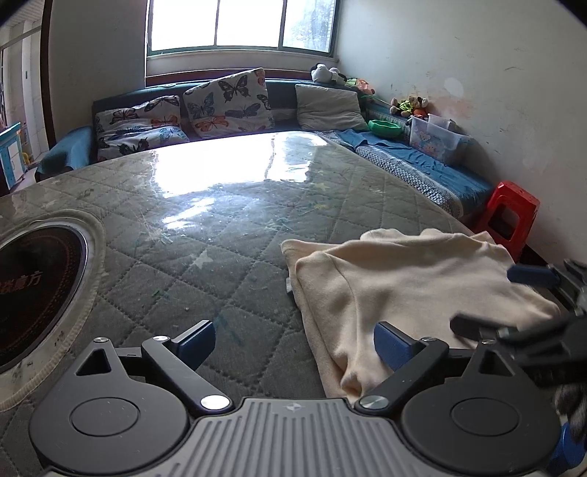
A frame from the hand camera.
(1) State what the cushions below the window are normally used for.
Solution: They are normally used for support and comfort when sitting or leaning back.
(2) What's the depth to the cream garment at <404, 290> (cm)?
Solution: 19.5cm or so.
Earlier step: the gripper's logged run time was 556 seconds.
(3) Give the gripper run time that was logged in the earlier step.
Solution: 556 seconds
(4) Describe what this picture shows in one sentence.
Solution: A crumpled cream cloth item lies over the edge of a dark speckled table, with black gripper parts in front and a cushioned seat beneath a window behind.
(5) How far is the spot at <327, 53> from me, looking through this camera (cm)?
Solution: It's roughly 245.2cm from the lens.
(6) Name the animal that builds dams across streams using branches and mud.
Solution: The beaver builds dams from branches and mud.
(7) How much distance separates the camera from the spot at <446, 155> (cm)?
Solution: 155.6cm from the camera.
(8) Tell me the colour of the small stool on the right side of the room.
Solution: The stool is red.
